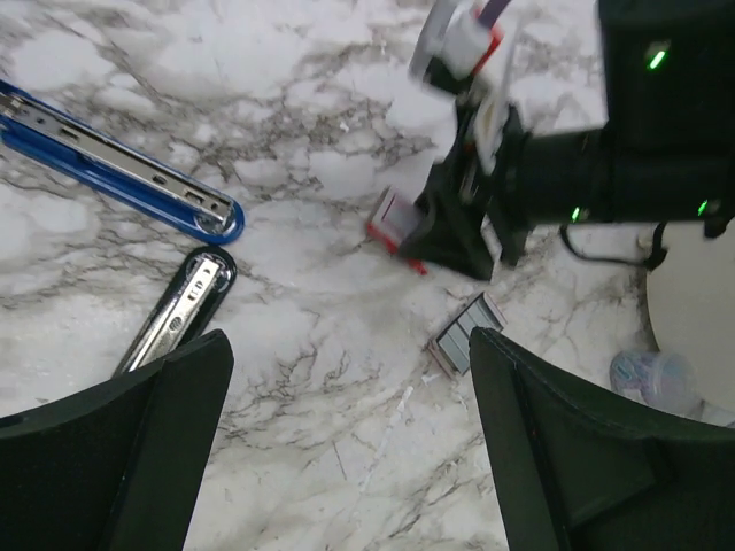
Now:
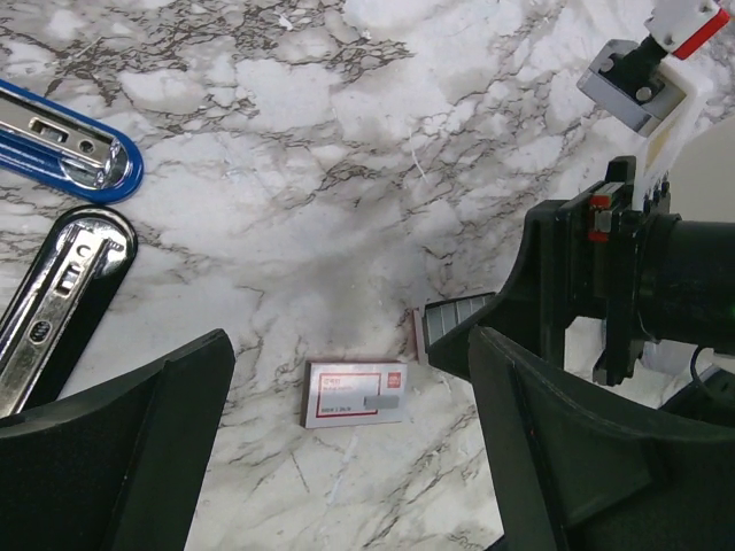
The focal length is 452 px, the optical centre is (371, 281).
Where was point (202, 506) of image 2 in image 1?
[264, 477]
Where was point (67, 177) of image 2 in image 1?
[197, 226]
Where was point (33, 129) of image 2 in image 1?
[185, 195]
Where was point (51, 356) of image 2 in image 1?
[179, 341]
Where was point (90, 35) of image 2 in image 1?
[219, 138]
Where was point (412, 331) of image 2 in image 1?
[434, 355]
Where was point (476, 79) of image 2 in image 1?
hidden
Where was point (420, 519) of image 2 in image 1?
[440, 521]
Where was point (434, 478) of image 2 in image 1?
[452, 486]
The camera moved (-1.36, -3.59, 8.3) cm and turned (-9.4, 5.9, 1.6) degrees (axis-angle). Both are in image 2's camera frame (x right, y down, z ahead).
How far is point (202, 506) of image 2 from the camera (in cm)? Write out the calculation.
Match in image 1: (264, 477)
Lens distortion: small
Without the rotation = (264, 477) rotated by (9.4, -5.9, -1.6) degrees = (225, 402)
Disparity in y = 402 − 506 = -104 px
Pixels from centre = 402 − 281 = 121 px
Depth = (focal length × move down − pixels from centre × move ahead) / disparity = (452 × (-3.59) − 121 × 8.3) / (-104) = (-1622.68 − 1004.3) / (-104) = -2626.98 / (-104) = 25.3 cm
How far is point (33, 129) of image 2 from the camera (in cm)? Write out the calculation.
Match in image 1: (185, 195)
Lens distortion: small
Without the rotation = (185, 195) rotated by (9.4, -5.9, -1.6) degrees = (114, 115)
Disparity in x = 114 − 33 = 81 px
Pixels from centre = 114 − 371 = -257 px
Depth = (focal length × move right − pixels from centre × move ahead) / disparity = (452 × (-1.36) − (-257) × 8.3) / 81 = (-614.72 − (-2133.1)) / 81 = 1518.38 / 81 = 18.7 cm
